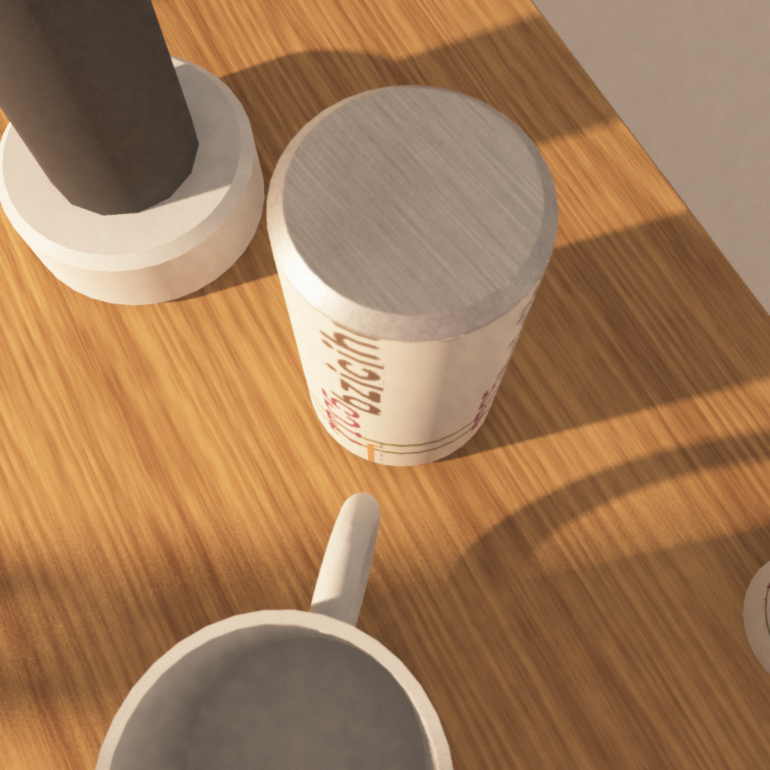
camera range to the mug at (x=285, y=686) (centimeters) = 26
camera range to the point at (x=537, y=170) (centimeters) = 19
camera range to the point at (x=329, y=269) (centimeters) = 18
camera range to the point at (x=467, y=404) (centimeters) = 24
